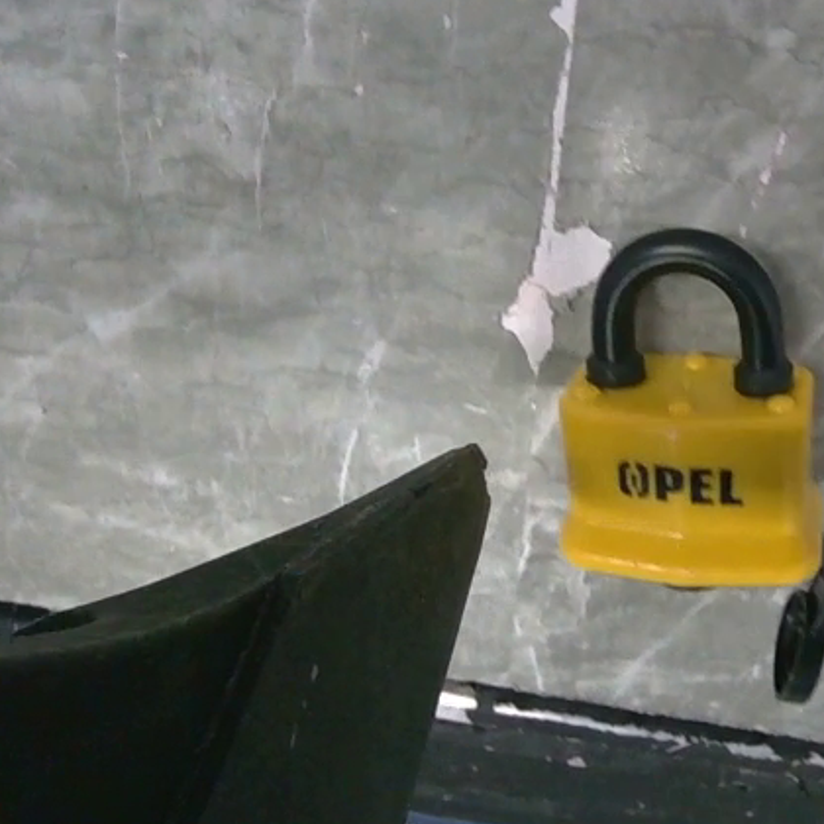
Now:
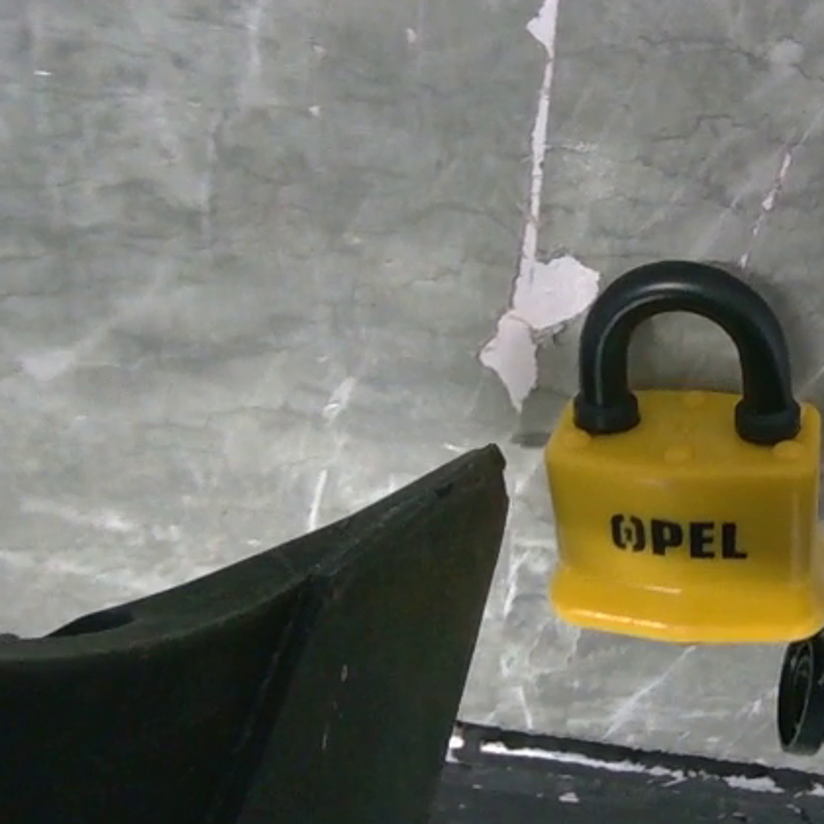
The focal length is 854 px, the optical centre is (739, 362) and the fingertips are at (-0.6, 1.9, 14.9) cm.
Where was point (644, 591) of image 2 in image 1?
[648, 535]
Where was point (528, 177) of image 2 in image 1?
[548, 152]
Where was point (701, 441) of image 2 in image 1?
[701, 395]
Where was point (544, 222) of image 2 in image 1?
[562, 194]
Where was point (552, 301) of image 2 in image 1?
[568, 268]
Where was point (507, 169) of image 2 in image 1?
[529, 145]
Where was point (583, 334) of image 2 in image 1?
[596, 298]
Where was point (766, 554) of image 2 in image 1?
[760, 500]
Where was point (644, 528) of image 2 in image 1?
[648, 475]
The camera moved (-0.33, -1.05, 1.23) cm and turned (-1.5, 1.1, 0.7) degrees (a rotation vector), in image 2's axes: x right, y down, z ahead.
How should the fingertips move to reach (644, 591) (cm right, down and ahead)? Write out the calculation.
In image 1: (648, 535)
Lens distortion: small
With the camera's turn undone = (648, 535) rotated by (1.5, -1.1, -0.7) degrees = (634, 513)
Parallax in y = 513 − 591 = -78 px
Pixels from centre = 513 − 362 = 151 px
Depth = (focal length × move down − pixels from centre × move ahead) ÷ parallax = (854 × (-1.05) − 151 × 1.23) ÷ (-78) = (-896.7 − 185.73) ÷ (-78) = -1082.43 ÷ (-78) = 13.9 cm
Right of the camera = (x − centre x) × depth ÷ focal length = (644 − 739) × 13.9 ÷ 854 = -1.5 cm
Down from the camera = (y − centre y) × depth ÷ focal length = (591 − 362) × 13.9 ÷ 854 = 3.7 cm
From the fingertips = (right, down, depth) − fingertips = (-1.5, 3.7, 13.9) − (-0.6, 1.9, 14.9) = (-0.9, 1.8, -1.0) cm
Between the fingers? yes
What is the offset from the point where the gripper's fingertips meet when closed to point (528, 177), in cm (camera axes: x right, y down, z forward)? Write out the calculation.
In image 1: (548, 152)
Lens distortion: small
With the camera's turn undone = (548, 152) rotated by (1.5, -1.1, -0.7) degrees = (527, 130)
Parallax in y = 130 − 177 = -47 px
Pixels from centre = 130 − 362 = -232 px
Depth = (focal length × move down − pixels from centre × move ahead) ÷ parallax = (854 × (-1.05) − (-232) × 1.23) ÷ (-47) = (-896.7 − (-285.36)) ÷ (-47) = -611.34 ÷ (-47) = 13.0 cm
Right of the camera = (x − centre x) × depth ÷ focal length = (528 − 739) × 13.0 ÷ 854 = -3.2 cm
Down from the camera = (y − centre y) × depth ÷ focal length = (177 − 362) × 13.0 ÷ 854 = -2.8 cm
From the fingertips = (right, down, depth) − fingertips = (-3.2, -2.8, 13.0) − (-0.6, 1.9, 14.9) = (-2.6, -4.7, -1.9) cm
Between the fingers? no
